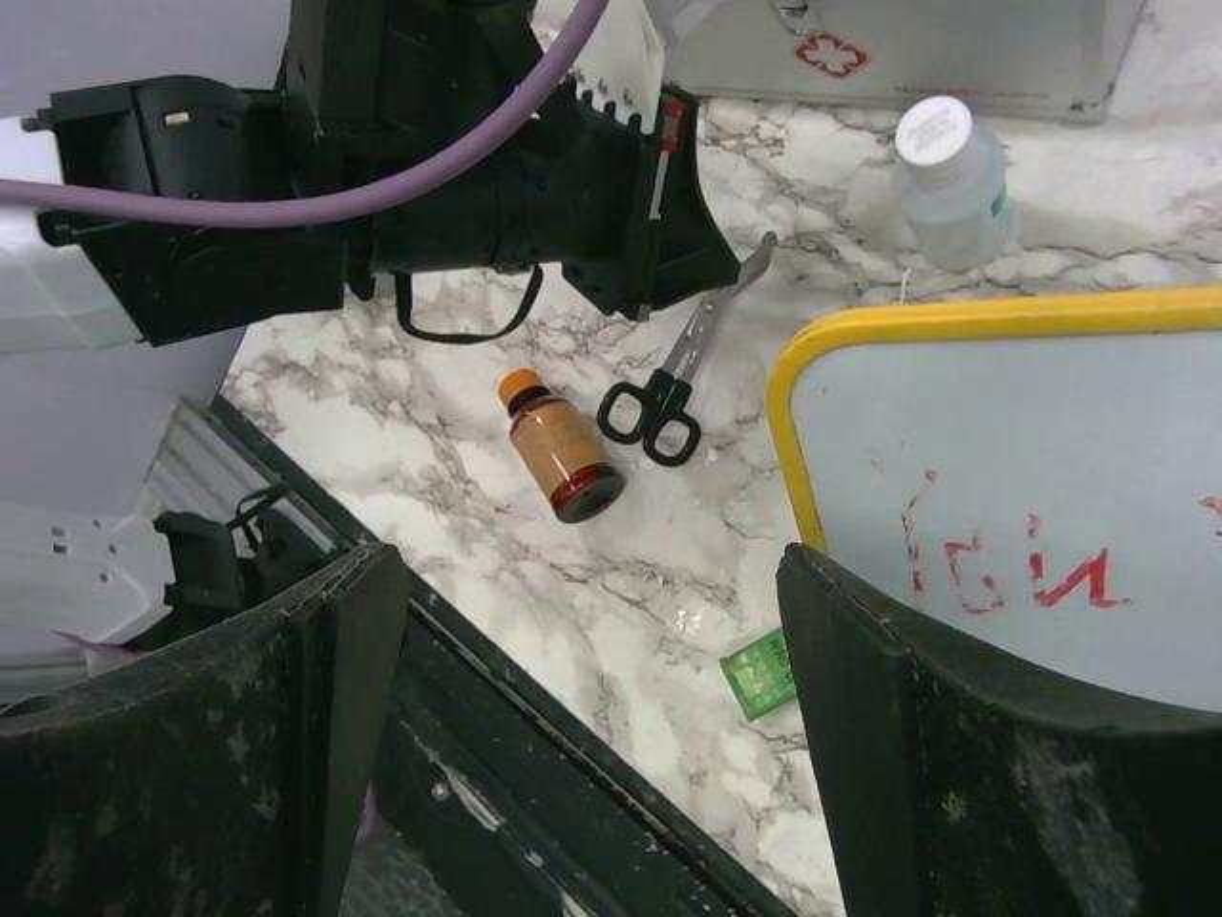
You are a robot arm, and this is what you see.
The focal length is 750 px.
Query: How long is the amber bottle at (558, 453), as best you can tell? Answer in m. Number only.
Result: 0.104
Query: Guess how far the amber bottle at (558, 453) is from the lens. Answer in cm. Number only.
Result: 43.2
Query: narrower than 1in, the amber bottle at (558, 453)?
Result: Nope.
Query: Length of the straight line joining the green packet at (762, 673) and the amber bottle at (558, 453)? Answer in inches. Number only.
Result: 6.5
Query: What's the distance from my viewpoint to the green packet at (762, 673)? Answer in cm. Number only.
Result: 37.4
